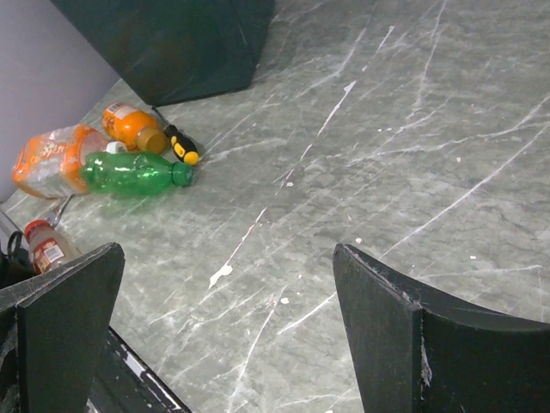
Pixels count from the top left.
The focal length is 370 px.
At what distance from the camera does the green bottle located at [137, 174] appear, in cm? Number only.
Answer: 51.1
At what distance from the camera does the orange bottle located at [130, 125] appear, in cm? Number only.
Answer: 56.5
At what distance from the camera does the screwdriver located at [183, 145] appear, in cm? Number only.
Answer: 52.5
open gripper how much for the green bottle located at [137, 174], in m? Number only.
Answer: 0.060
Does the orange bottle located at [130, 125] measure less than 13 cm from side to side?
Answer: Yes
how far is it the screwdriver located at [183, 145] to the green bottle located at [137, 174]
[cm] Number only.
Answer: 7.4
